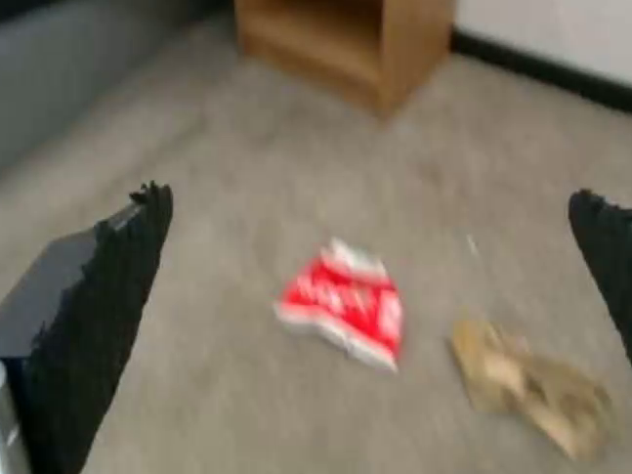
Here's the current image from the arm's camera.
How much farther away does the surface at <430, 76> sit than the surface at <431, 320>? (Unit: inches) 16.2 in
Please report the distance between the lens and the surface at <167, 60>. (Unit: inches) 43.9 in
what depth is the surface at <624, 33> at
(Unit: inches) 35.4 in
